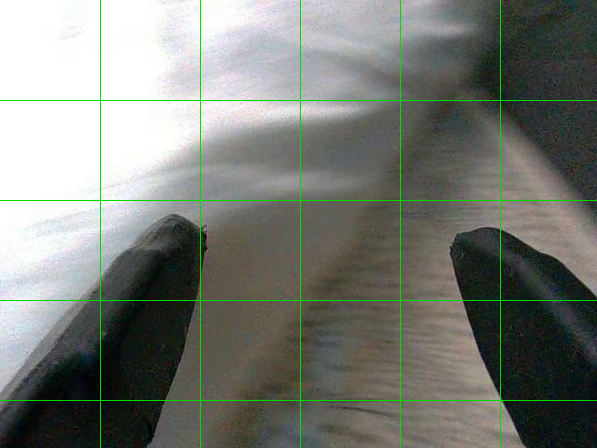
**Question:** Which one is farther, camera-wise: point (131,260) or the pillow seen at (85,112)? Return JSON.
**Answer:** {"value": "pillow seen at (85,112)"}

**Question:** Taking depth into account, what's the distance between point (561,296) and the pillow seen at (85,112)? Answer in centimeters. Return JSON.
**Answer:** {"value_cm": 13.2}

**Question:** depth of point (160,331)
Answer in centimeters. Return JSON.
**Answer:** {"value_cm": 7.2}

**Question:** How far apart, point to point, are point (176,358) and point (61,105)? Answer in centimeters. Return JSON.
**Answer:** {"value_cm": 9.0}

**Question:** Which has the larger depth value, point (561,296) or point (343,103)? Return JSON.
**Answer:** {"value": "point (343,103)"}

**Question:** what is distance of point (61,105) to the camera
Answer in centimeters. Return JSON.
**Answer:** {"value_cm": 12.0}

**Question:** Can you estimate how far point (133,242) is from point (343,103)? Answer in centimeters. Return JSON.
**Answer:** {"value_cm": 12.7}

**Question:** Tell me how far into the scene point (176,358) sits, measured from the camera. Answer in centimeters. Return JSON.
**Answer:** {"value_cm": 8.2}

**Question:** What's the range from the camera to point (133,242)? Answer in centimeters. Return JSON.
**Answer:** {"value_cm": 9.8}

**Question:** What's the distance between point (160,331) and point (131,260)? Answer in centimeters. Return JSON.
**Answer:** {"value_cm": 1.4}

